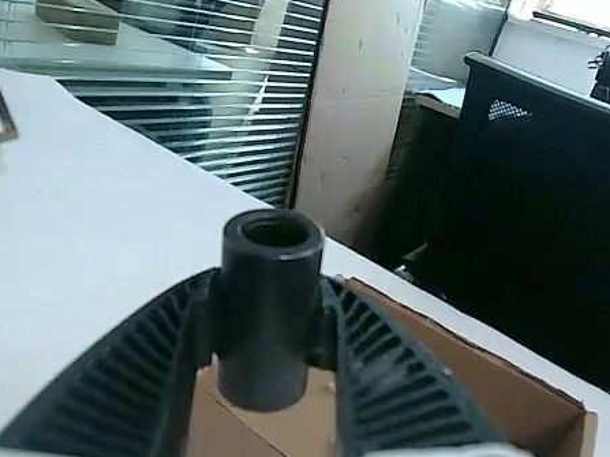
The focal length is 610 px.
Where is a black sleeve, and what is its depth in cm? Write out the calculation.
Position in the image: (270, 319)
Edge pixels: (265, 412), (269, 209)
Size in the image = sqrt((269 - 265)**2 + (412 - 209)**2) = 203 px
Physical size ~ 4.2 cm
Depth = focal length * physical size / size in the image = 610 * 4.2 / 203 = 12.6 cm
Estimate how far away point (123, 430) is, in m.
0.09
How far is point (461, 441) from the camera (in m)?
0.08
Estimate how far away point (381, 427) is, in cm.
8.6
